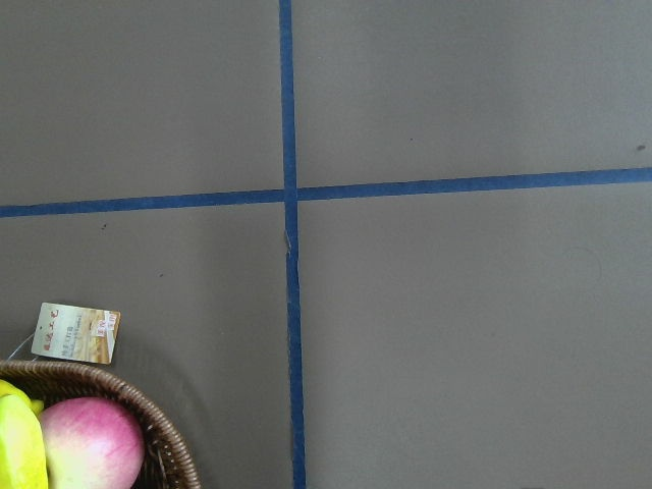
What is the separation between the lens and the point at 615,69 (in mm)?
343

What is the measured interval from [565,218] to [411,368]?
0.159m

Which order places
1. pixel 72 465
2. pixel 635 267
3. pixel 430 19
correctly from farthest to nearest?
pixel 430 19 > pixel 635 267 > pixel 72 465

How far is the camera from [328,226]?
0.368m

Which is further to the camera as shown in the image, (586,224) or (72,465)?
(586,224)

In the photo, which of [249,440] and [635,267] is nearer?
[635,267]

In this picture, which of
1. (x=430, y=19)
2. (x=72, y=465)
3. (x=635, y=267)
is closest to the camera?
(x=72, y=465)

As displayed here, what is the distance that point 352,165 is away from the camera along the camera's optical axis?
1.203ft

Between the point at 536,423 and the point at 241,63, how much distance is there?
0.357 meters

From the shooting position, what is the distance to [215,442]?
37.4 cm

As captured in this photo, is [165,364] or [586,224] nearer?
[586,224]

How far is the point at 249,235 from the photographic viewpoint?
0.376 meters

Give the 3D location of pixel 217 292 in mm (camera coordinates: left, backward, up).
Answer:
(88, -378, -40)

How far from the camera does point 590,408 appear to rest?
338mm

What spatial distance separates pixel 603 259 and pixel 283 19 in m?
0.305

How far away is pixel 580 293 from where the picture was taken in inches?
13.45

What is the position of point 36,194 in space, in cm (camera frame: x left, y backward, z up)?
(24.9, -40.3, 4.2)

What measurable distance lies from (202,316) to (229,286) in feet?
0.108

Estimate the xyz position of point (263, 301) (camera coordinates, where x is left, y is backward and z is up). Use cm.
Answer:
(5.1, -37.3, -4.6)

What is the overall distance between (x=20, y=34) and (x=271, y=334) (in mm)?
342

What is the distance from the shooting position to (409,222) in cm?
36.0

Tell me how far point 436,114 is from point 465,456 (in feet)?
0.845

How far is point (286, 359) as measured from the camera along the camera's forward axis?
0.369m
